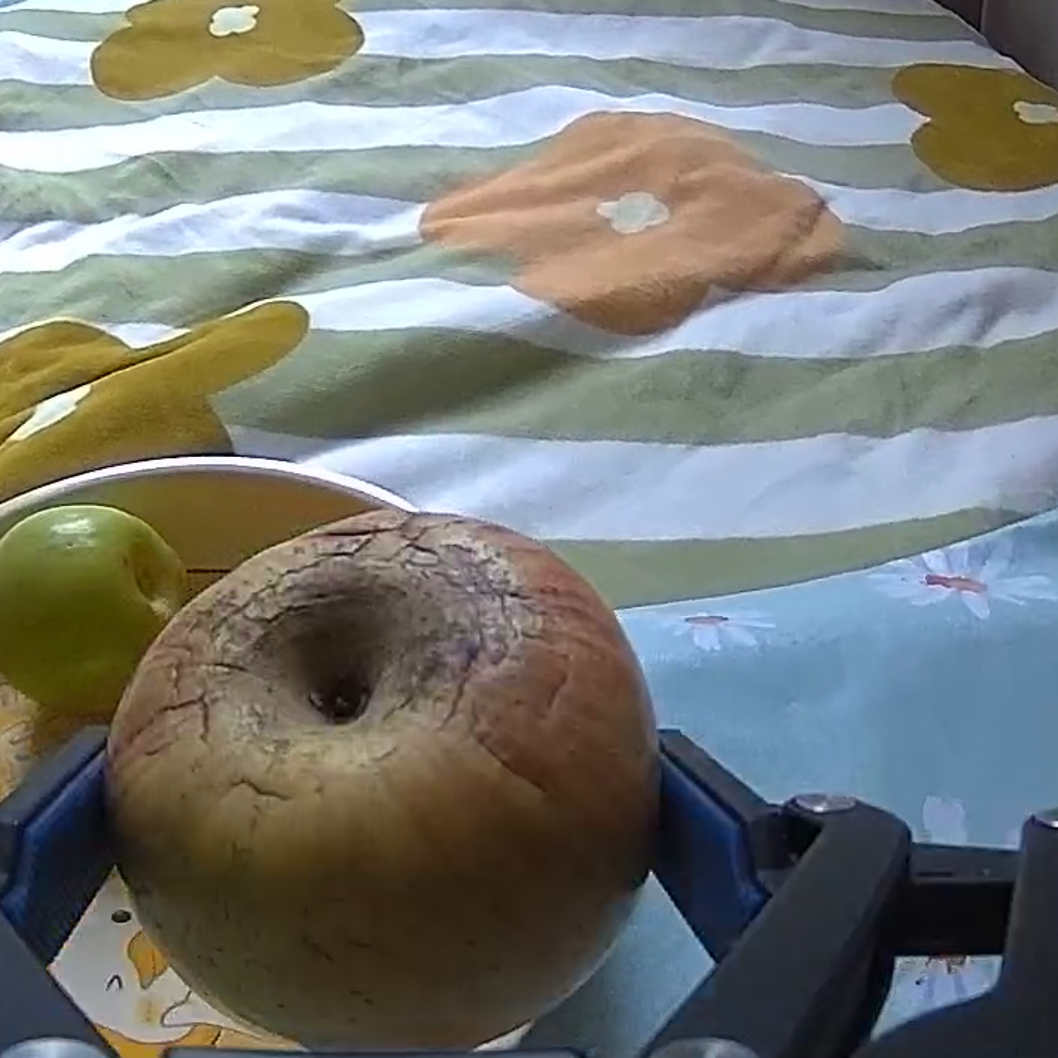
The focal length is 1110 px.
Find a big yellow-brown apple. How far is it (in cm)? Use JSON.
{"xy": [387, 753], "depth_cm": 10.5}
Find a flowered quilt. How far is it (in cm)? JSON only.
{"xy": [710, 270], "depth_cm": 69.0}
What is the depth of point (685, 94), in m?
0.873
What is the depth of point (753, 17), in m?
0.972
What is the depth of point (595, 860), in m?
0.106
